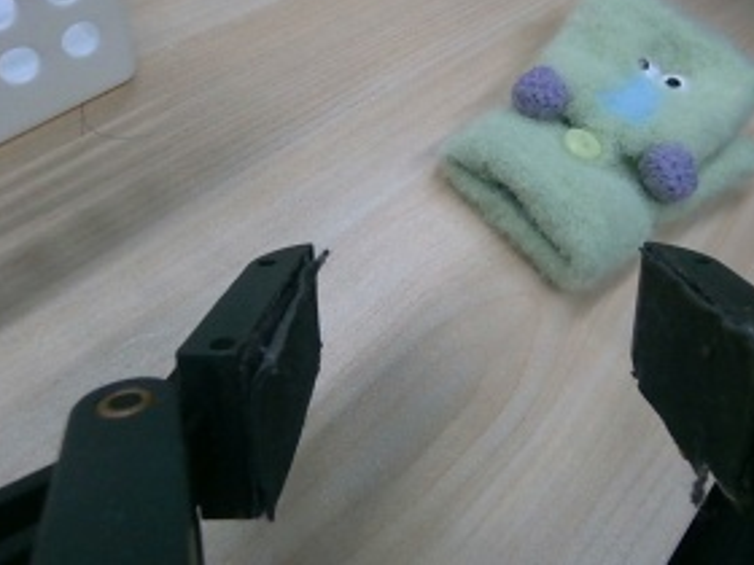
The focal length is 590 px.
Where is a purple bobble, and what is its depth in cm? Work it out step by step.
Pixel: (669, 173)
Endpoints: (667, 143), (667, 203)
Apparent size = 203 - 143 = 60 px
Physical size ≈ 1.7 cm
Distance = focal length × physical size / apparent size = 590 × 1.7 / 60 = 16.7 cm
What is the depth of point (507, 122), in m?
0.17
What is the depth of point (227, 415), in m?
0.07
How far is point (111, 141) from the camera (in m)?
0.15
